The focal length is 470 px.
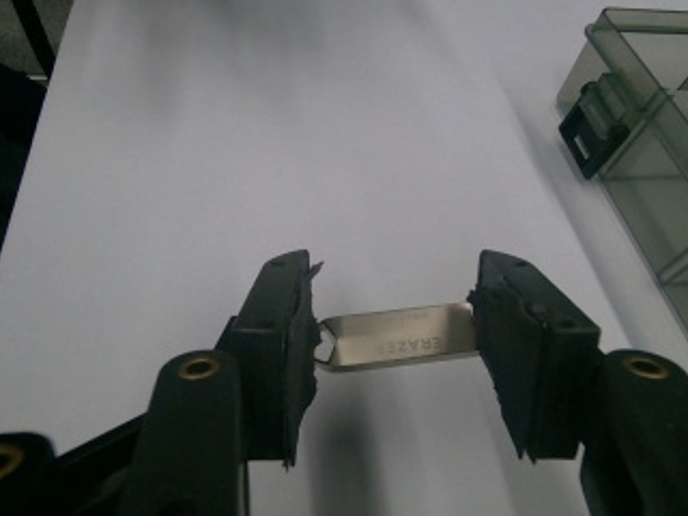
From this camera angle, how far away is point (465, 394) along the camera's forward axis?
0.132m

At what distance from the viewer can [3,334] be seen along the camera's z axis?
5.06 inches

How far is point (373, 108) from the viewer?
194mm

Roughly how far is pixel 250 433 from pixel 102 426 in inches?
2.64

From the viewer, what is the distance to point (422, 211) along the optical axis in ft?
0.546

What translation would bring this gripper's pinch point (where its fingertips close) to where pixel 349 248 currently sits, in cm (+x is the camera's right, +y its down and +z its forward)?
(-1.0, -1.0, 4.3)

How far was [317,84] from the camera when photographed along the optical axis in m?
0.198

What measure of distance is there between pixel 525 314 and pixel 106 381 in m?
0.108

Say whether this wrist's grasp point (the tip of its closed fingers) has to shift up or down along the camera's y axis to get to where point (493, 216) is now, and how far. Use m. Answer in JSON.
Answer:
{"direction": "up", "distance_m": 0.022}

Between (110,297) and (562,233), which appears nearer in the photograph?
(110,297)

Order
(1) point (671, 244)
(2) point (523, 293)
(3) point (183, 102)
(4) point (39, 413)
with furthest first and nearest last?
(3) point (183, 102) → (1) point (671, 244) → (4) point (39, 413) → (2) point (523, 293)

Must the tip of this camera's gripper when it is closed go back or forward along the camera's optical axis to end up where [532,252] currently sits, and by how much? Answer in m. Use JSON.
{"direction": "forward", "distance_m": 0.049}

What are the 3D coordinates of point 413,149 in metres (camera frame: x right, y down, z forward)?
(0.028, -0.043, 0.183)

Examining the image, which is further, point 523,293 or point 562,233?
point 562,233

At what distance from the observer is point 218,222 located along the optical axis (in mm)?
155

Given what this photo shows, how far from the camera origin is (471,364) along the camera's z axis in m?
0.137

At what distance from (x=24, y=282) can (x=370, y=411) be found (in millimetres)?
106

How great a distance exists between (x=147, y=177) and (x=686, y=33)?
8.60 inches

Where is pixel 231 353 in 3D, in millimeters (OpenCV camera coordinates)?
(-17, 15, 72)

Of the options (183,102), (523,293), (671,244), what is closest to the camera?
(523,293)

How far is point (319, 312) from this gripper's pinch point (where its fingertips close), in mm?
36

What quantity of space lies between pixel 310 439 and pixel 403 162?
10.6 cm

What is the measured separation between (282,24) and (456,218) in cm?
12.9

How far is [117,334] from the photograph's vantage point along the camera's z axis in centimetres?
13.2

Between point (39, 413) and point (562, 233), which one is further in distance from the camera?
point (562, 233)

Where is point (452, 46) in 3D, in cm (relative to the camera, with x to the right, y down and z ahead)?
(5.3, -10.3, 22.4)

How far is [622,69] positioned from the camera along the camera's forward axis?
0.527ft
